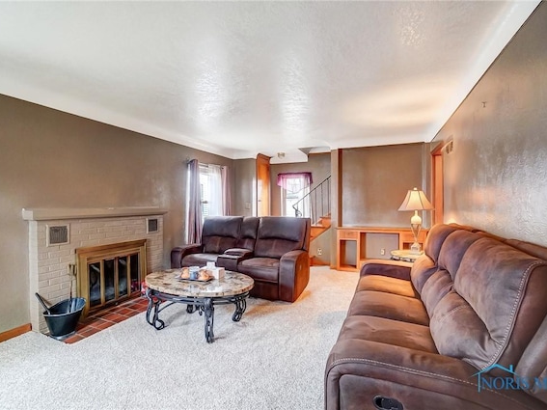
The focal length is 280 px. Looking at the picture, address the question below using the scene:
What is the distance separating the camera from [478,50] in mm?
2141

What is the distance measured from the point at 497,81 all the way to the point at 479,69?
1.20ft

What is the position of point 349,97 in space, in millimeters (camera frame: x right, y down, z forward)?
(826, -1164, 3097)

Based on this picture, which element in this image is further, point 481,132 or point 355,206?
point 355,206

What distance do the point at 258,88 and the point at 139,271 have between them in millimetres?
2882

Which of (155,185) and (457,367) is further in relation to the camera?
(155,185)

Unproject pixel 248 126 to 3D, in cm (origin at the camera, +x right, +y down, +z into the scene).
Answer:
(-38, -117, 424)

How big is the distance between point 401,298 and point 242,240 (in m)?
2.68

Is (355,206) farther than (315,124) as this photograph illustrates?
Yes

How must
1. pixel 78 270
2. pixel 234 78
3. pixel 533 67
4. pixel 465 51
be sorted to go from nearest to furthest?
1. pixel 533 67
2. pixel 465 51
3. pixel 234 78
4. pixel 78 270

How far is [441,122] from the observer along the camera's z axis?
388 cm

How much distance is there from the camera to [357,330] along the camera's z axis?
1660mm

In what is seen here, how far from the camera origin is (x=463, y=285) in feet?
5.14

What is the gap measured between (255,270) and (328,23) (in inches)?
110

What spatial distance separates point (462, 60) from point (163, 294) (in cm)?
329

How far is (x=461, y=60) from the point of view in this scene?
2293 mm

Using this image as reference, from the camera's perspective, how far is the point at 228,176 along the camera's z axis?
19.8 feet

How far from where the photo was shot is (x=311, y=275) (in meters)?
4.94

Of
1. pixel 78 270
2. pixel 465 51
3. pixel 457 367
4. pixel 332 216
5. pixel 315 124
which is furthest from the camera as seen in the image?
pixel 332 216

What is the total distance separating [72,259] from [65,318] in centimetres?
67

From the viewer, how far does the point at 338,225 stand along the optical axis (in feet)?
17.9

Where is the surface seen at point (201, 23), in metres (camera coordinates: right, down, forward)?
(-0.46, -1.14, 1.78)

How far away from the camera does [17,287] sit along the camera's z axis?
2.66m
